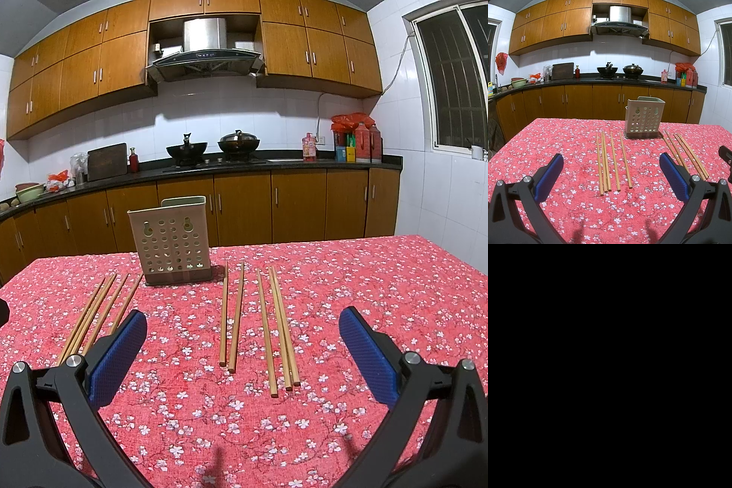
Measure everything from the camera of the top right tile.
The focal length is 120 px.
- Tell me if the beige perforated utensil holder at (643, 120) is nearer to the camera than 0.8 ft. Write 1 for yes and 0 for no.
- 0
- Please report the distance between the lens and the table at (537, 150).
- About 1.0 ft.
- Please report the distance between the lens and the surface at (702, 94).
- Maybe 4.9 ft.
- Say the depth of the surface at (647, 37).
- I'd say 4.7 ft.
